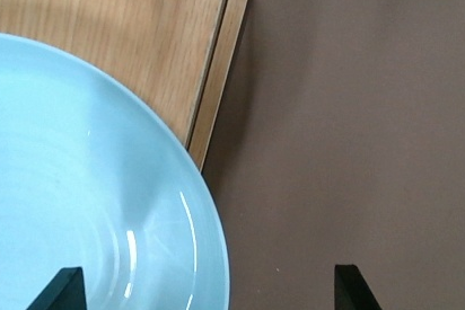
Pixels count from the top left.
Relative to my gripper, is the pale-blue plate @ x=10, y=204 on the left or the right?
left

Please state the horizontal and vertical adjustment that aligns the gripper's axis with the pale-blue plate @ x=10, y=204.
left 3.3 in, up 0.8 in

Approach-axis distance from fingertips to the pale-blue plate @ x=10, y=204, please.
0.7 in

